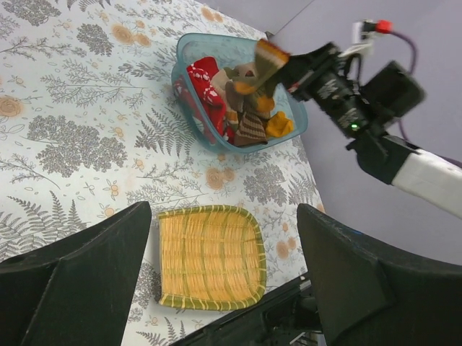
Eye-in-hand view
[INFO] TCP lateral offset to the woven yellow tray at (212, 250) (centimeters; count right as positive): -2
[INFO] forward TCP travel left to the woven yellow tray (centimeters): 13
